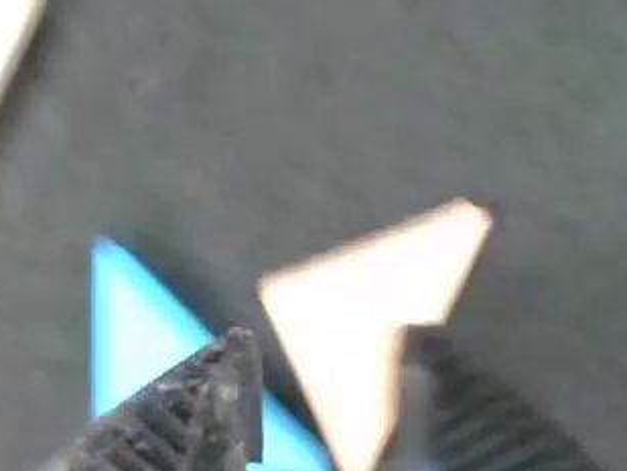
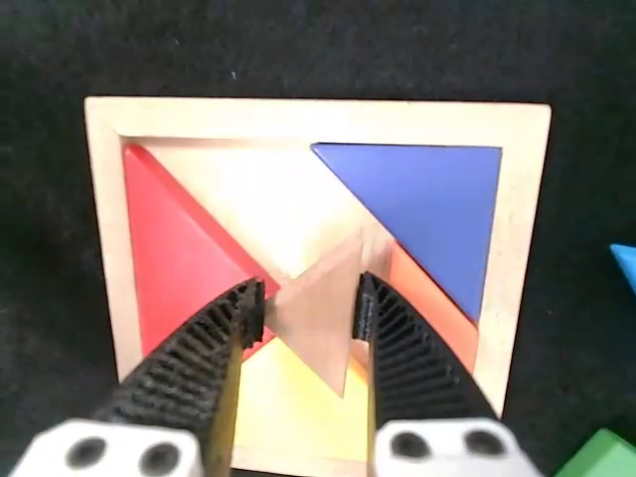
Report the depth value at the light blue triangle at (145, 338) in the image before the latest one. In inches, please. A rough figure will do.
around 6 inches
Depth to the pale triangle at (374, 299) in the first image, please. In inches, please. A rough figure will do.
around 6 inches
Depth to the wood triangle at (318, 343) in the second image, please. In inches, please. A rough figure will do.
around 5 inches
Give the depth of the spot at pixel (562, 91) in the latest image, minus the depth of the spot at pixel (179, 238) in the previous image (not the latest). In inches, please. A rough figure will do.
-1 inch
